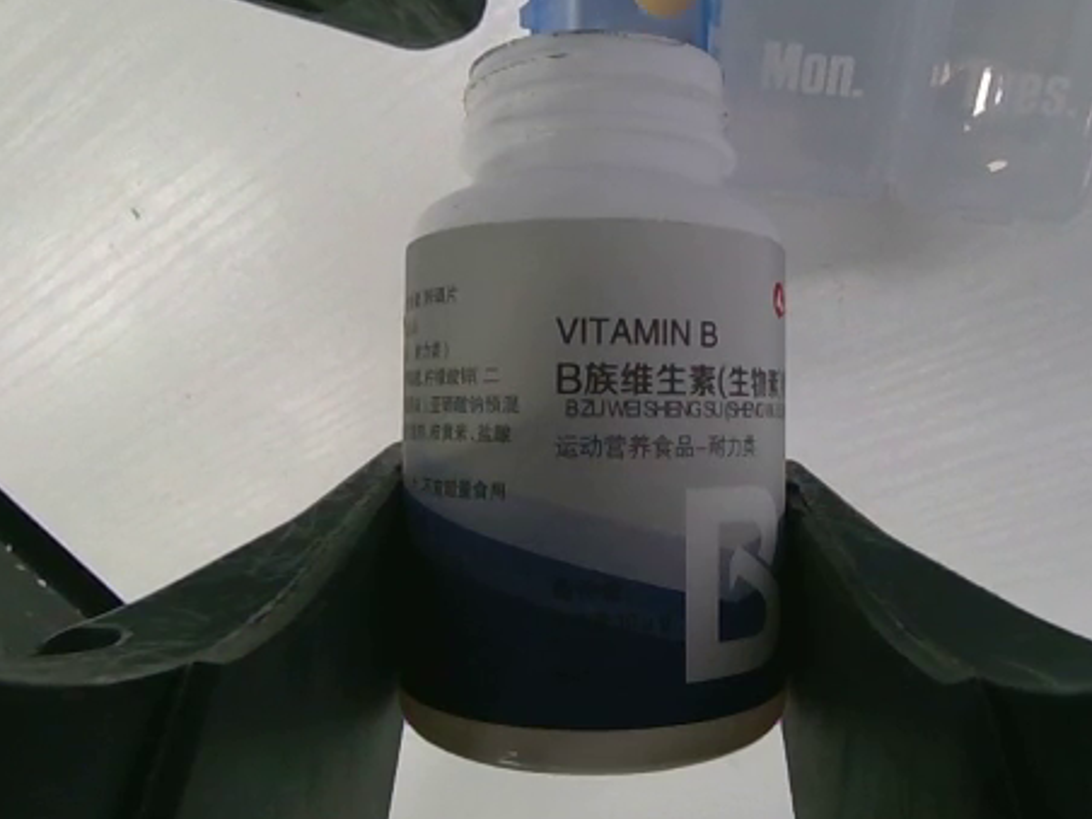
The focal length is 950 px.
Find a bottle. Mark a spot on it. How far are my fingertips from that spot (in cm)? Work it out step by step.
Where the fingertips would meet: at (594, 471), depth ~ 14.9 cm
Bottle: at (595, 295), depth ~ 10.3 cm
Ahead = object depth - fingertip depth = 10.3 - 14.9 = -4.6 cm
Right of the fingertips ~ 0.1 cm
Down from the fingertips ~ -2.5 cm
Straight-line distance = sqrt(ahead**2 + right**2 + down**2) = sqrt((-4.6)**2 + 0.1**2 + (-2.5)**2) = 5.2 cm
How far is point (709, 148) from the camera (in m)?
0.118
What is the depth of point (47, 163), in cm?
19.9
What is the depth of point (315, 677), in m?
0.094
